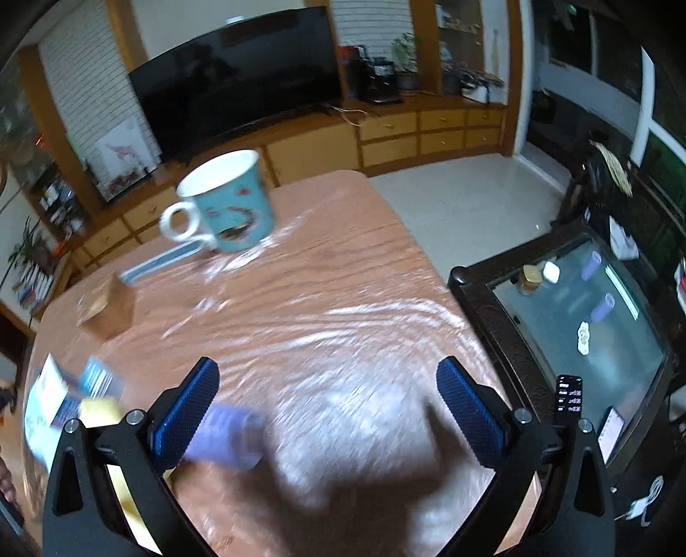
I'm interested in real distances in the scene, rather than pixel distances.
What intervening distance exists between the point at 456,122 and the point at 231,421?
7.027 ft

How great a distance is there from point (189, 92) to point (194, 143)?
352 millimetres

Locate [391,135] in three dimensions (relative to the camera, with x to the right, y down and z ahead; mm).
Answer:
(399, -1012, 1495)

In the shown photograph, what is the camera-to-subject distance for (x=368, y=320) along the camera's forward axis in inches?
7.47

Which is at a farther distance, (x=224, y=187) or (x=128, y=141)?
(x=128, y=141)

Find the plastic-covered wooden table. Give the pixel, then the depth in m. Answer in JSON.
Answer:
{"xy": [343, 274], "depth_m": 0.219}

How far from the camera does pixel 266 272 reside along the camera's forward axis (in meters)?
0.235

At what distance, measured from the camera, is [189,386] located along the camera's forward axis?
8.2 centimetres

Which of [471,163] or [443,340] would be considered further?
[471,163]

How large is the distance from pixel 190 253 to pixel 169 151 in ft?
5.036

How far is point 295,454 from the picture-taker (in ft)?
0.460

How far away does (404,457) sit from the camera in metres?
0.129

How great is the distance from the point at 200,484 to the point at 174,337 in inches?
5.17

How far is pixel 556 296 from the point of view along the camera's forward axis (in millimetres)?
419

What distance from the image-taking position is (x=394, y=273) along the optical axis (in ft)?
0.692

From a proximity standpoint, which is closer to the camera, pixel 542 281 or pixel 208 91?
pixel 542 281

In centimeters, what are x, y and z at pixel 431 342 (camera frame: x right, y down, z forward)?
(6.9, 3.7, 17.1)

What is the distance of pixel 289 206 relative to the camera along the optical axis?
292mm
